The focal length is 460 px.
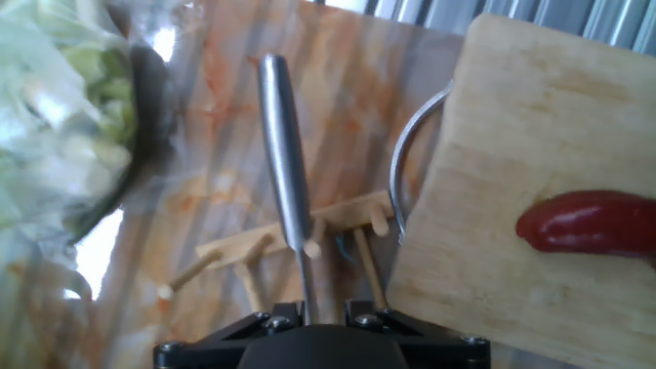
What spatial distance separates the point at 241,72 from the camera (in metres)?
0.37

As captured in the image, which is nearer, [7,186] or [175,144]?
[7,186]

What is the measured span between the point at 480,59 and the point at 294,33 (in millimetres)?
142

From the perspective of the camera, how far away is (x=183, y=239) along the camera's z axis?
37.9 centimetres

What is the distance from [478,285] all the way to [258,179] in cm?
18.9

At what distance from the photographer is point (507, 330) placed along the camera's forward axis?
0.35 m

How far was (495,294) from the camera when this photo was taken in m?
0.35

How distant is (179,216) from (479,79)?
257 millimetres

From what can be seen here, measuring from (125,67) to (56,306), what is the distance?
0.693 ft

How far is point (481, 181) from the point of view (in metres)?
0.35

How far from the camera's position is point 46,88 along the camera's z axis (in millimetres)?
305

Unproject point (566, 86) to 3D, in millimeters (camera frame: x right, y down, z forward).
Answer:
(171, -68, 339)

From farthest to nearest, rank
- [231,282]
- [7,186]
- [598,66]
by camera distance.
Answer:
[231,282] → [598,66] → [7,186]

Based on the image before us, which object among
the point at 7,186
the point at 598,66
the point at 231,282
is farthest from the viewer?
the point at 231,282

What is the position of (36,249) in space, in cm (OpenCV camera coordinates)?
(-24.4, 5.7, 38.5)

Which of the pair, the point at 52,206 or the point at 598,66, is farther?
the point at 598,66

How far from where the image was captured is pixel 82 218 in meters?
0.35

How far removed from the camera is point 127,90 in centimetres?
33.1

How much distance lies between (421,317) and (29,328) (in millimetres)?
327

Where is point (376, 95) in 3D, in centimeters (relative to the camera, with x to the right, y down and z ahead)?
(3.6, -6.6, 36.4)

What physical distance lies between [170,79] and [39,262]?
0.618ft

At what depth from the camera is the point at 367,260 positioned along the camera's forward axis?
14.27 inches
